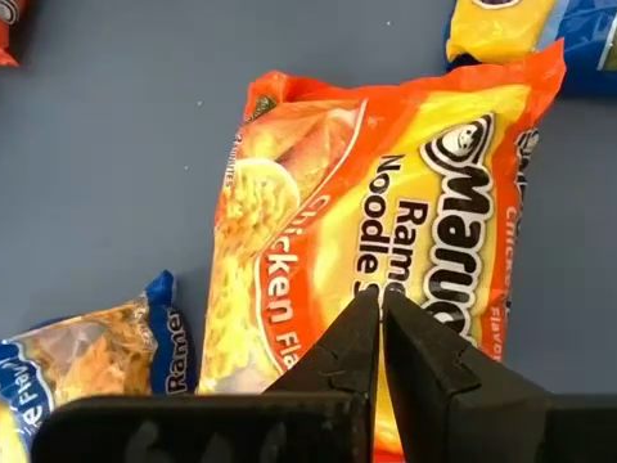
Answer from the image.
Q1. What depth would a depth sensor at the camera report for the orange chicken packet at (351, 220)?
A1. 0.122 m

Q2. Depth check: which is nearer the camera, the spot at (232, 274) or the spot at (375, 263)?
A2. the spot at (375, 263)

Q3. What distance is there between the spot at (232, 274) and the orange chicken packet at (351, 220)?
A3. 0.046 m

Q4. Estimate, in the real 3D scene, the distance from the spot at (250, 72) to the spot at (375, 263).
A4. 0.113 m

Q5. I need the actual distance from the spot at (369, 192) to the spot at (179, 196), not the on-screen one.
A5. 0.102 m

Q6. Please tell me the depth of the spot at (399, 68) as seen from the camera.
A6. 0.168 m

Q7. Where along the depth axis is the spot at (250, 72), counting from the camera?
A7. 0.186 m

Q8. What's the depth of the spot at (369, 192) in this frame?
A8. 0.120 m

